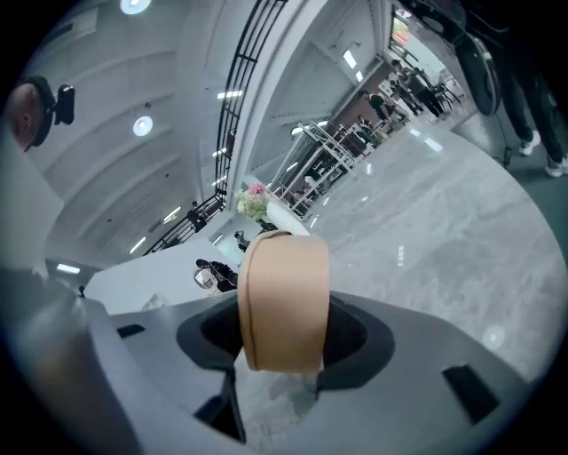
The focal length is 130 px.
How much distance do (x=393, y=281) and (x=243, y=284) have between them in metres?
0.157

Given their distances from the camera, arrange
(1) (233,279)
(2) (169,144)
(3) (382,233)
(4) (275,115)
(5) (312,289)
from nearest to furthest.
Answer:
1. (5) (312,289)
2. (3) (382,233)
3. (1) (233,279)
4. (4) (275,115)
5. (2) (169,144)

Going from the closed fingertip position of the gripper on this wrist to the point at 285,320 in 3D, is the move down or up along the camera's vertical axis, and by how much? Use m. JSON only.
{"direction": "down", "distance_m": 0.025}

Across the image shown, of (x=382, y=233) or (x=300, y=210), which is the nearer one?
(x=382, y=233)

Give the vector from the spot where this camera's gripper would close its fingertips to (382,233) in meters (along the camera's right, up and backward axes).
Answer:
(0.168, 0.041, -0.085)

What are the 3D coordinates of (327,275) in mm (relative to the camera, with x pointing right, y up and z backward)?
(34, -39, -99)

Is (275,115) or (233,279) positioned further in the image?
(275,115)

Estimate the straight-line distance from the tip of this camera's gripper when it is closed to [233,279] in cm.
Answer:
246.6

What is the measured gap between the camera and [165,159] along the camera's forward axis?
407.6 cm

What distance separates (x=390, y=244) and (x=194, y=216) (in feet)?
19.527

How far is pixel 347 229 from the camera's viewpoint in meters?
0.305

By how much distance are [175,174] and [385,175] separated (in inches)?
292.73

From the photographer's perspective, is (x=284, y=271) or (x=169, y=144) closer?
(x=284, y=271)

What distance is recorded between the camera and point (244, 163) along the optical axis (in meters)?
3.098

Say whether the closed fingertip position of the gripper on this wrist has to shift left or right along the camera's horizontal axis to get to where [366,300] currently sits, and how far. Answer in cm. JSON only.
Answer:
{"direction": "right", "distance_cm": 8.2}

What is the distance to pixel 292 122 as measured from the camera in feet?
10.729

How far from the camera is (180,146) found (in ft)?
13.532

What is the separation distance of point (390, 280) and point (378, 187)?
0.279 metres

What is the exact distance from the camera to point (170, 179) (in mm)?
4934

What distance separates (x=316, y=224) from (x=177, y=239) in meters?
5.755

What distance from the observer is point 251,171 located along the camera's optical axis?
4140 mm

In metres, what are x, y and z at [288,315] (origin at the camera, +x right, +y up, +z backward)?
(0.004, -0.073, -0.098)

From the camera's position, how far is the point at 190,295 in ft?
8.610

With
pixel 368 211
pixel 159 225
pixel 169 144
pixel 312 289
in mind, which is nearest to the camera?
pixel 312 289

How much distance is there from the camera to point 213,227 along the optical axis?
15.702ft

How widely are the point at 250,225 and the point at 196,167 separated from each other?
3.631m

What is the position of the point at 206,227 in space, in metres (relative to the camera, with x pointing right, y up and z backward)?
(-2.916, -0.071, -4.648)
